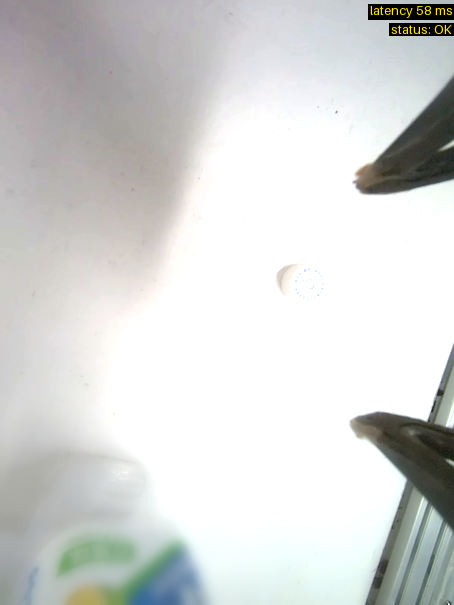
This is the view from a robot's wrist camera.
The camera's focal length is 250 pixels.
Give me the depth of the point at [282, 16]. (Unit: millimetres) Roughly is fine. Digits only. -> 180
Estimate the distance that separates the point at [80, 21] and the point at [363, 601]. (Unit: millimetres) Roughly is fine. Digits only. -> 507
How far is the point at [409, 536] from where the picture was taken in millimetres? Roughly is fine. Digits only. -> 256
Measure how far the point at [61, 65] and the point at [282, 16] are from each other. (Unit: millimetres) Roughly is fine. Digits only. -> 142
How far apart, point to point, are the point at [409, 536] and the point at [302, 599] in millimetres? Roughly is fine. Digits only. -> 119
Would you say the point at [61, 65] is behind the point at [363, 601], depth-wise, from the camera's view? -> No
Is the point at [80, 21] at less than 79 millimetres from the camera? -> No
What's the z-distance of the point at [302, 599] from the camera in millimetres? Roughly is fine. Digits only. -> 223
